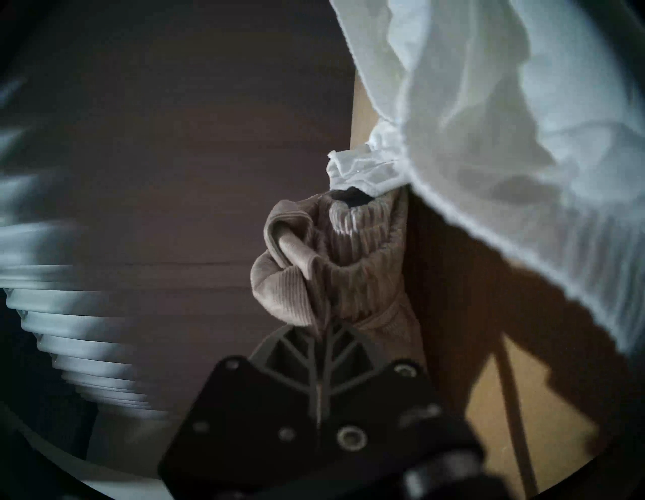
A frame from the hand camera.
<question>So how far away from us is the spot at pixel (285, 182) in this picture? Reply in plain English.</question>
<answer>It's about 873 mm away.</answer>
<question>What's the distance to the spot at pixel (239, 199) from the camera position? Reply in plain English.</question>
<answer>Estimated at 887 mm.</answer>
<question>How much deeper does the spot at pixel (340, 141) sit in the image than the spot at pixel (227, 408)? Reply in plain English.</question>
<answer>754 mm more distance.</answer>
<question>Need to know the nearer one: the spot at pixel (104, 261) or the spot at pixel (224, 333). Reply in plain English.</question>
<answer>The spot at pixel (104, 261) is nearer the lens.</answer>
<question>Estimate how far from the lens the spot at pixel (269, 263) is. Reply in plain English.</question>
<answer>Looks like 126 mm.</answer>
